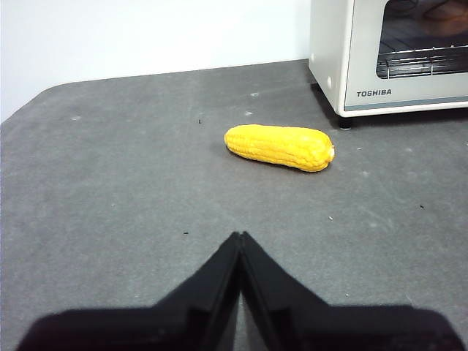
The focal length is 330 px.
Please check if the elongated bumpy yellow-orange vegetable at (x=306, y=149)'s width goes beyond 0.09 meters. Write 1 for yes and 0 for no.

0

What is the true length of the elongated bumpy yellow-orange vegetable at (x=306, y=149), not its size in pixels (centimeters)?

about 13.0 centimeters

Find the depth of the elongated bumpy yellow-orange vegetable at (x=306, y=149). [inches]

about 13.5 inches

